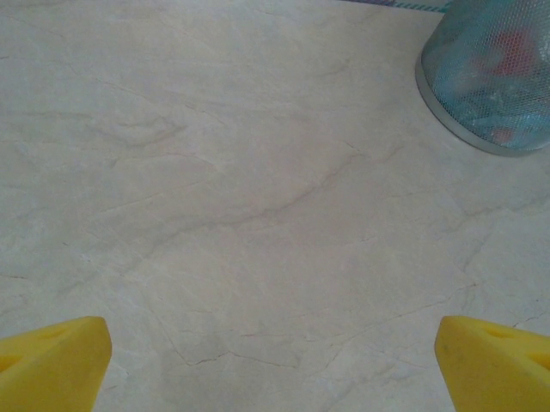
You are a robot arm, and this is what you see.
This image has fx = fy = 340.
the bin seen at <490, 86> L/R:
Right.
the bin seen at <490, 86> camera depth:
0.354 m.
